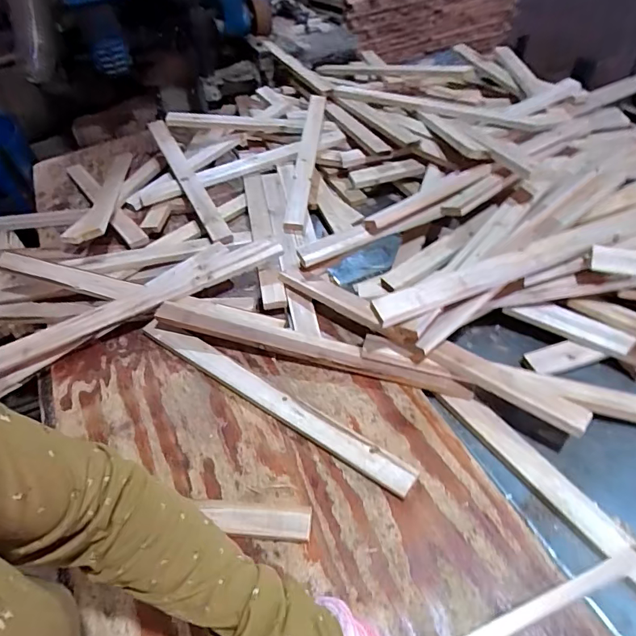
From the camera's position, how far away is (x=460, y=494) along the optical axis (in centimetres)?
51.8

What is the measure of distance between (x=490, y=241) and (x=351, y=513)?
17.74 inches

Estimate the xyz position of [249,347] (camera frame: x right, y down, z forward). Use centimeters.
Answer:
(-11.1, 5.0, 69.0)

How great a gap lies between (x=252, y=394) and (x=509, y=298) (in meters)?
0.417

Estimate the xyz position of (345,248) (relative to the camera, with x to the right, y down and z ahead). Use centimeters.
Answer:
(4.5, -11.2, 76.2)

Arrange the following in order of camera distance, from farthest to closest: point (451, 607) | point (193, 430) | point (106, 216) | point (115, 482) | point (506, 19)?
point (506, 19)
point (106, 216)
point (193, 430)
point (451, 607)
point (115, 482)

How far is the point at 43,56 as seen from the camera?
1.618 metres

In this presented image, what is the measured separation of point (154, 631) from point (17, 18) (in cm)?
201.4

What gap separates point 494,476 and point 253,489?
306mm

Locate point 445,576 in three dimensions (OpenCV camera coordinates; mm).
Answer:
(139, 284, 454)

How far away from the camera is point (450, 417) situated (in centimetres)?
60.4

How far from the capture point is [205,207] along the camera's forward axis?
91.2 centimetres

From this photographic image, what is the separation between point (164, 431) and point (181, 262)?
340 mm

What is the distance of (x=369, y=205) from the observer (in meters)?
1.038

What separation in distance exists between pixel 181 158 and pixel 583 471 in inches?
39.59

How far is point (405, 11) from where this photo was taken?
2.005 metres

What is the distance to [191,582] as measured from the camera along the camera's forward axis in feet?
1.054

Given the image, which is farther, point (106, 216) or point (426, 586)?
point (106, 216)

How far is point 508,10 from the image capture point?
7.217ft

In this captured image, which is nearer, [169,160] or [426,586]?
[426,586]

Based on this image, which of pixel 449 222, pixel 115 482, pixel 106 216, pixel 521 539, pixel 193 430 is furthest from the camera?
pixel 106 216

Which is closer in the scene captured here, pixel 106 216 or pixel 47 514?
pixel 47 514

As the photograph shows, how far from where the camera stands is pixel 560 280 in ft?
2.218
